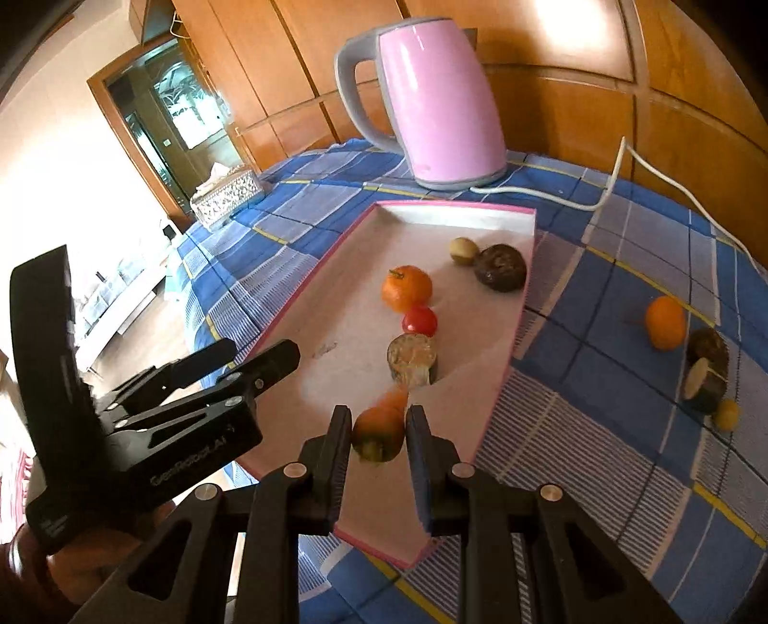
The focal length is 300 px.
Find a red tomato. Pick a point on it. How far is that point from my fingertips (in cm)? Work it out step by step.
Where the fingertips would meet: pixel (380, 416), depth: about 12.9 cm
Red tomato: pixel (419, 320), depth: about 20.7 cm
Ahead = object depth - fingertip depth = 20.7 - 12.9 = 7.8 cm
Right of the fingertips: about 2.8 cm
Down from the fingertips: about -4.6 cm
Distance = sqrt(ahead^2 + right^2 + down^2) = sqrt(7.8^2 + 2.8^2 + (-4.6)^2) = 9.5 cm
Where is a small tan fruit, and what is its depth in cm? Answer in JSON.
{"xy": [463, 250], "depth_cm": 24.4}
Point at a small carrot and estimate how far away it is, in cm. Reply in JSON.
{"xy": [378, 429], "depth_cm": 10.9}
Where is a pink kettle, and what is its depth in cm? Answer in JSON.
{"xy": [432, 101], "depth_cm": 26.4}
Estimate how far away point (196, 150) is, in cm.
272.2
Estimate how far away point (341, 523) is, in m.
0.156
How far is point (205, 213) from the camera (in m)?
0.560
